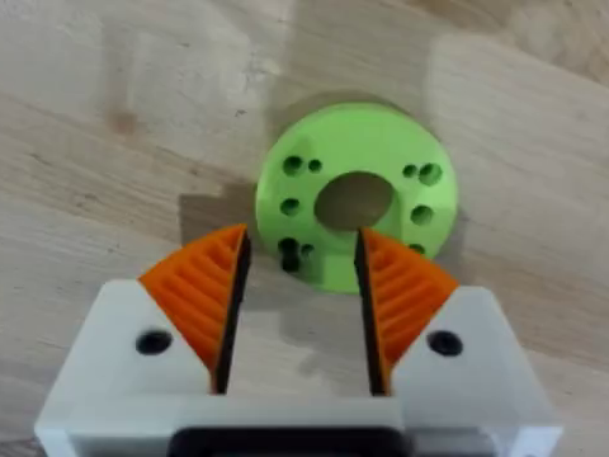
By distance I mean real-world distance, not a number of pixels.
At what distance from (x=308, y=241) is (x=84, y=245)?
11.1cm

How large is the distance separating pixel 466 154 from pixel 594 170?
0.063 metres

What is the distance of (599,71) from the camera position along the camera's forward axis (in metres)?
0.202

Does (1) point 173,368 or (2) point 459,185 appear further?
(2) point 459,185

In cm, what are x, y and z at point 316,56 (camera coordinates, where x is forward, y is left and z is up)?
(19.4, -0.5, 7.2)

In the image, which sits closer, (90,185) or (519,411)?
(519,411)

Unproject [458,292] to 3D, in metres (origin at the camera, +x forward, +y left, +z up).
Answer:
(0.150, -0.049, -0.021)

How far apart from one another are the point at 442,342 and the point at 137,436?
8.4 cm

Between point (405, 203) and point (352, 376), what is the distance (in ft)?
0.380

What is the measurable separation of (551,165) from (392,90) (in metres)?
0.085

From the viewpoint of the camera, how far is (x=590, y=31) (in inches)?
7.65

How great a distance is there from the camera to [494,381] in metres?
0.118

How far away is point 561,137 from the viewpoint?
0.214 metres

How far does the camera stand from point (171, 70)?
0.635 ft

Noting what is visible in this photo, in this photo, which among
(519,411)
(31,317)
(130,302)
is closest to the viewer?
(519,411)

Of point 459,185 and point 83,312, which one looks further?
point 83,312

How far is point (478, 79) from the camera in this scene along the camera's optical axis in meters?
0.201

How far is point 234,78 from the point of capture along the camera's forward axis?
196 mm

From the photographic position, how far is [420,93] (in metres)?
0.202

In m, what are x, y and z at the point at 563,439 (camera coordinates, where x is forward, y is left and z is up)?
(0.300, -0.164, -0.134)

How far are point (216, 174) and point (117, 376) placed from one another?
0.114m

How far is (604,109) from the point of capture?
209 mm

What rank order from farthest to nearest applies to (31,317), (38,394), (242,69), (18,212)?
(38,394) > (31,317) > (18,212) > (242,69)
